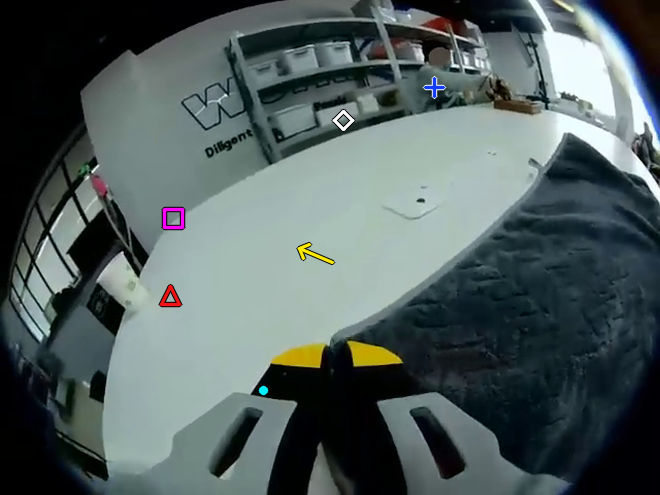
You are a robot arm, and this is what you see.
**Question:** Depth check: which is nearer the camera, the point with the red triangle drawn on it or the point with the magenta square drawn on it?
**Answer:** point with the red triangle drawn on it

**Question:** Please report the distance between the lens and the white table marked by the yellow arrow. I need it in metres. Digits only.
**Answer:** 0.232

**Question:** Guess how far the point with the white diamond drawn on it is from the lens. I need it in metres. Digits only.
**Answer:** 1.952

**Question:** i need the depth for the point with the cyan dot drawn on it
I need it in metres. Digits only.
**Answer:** 0.067

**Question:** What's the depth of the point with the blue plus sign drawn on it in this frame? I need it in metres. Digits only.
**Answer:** 1.087

